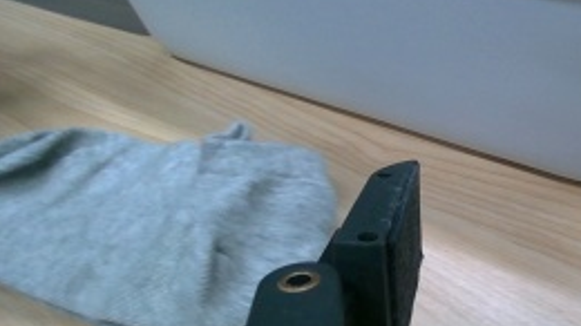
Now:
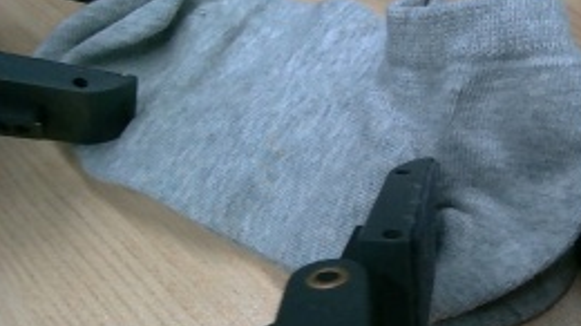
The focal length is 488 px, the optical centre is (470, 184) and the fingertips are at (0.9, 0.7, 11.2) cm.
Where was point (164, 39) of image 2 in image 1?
[39, 171]
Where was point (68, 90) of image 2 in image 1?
out of view
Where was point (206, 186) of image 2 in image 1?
[52, 272]
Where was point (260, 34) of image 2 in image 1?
[121, 167]
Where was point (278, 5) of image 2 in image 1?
[139, 147]
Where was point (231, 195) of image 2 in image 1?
[71, 277]
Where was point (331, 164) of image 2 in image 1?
[149, 247]
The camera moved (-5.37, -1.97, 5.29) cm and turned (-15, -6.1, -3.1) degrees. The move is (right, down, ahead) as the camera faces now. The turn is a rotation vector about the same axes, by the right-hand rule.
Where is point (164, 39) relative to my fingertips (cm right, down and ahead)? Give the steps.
Same point in image 1: (39, 171)
Lens distortion: small
Without the rotation = (39, 171) rotated by (15, 6.1, 3.1) degrees = (112, 24)
Disparity in x = 112 - 164 = -52 px
Pixels from centre = 112 - 470 = -358 px
Depth = (focal length * move right - pixels from centre * move ahead) / disparity = (488 * (-5.37) - (-358) * 5.29) / (-52) = (-2620.56 - (-1893.82)) / (-52) = -726.74 / (-52) = 14.0 cm
Right of the camera = (x - centre x) * depth / focal length = (164 - 470) * 14.0 / 488 = -8.8 cm
Down from the camera = (y - centre y) * depth / focal length = (39 - 184) * 14.0 / 488 = -4.2 cm
From the fingertips = (right, down, depth) - fingertips = (-8.8, -4.2, 14.0) - (0.9, 0.7, 11.2) = (-9.7, -4.9, 2.8) cm
Would closing now pinch that exact spot? no
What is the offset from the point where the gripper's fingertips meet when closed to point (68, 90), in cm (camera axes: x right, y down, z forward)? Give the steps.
Same point in image 1: out of view, so can't triangulate
Depth by eye ≈ 11.6 cm
Right of the camera ≈ -9.7 cm
Down from the camera ≈ -2.3 cm
From the fingertips = (right, down, depth) - fingertips = (-9.7, -2.3, 11.6) - (0.9, 0.7, 11.2) = (-10.6, -3.0, 0.4) cm
Would closing now pinch that exact spot? no
